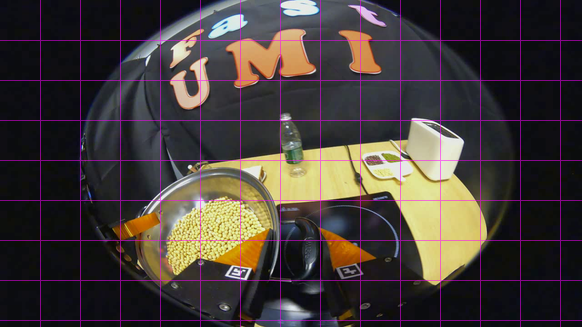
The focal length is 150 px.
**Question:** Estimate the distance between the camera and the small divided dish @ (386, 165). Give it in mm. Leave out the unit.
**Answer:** 417

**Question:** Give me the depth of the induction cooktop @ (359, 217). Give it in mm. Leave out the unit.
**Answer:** 241

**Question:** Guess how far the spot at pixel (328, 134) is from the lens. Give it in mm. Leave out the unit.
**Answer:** 652

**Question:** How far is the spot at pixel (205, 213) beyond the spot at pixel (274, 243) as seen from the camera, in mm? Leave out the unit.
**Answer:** 108

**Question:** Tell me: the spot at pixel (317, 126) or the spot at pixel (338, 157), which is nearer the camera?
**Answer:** spot at pixel (338, 157)

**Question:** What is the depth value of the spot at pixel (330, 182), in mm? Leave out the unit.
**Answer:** 433

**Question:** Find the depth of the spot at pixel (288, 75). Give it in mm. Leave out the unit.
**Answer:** 496

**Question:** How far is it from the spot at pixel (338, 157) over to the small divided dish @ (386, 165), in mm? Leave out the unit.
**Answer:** 192

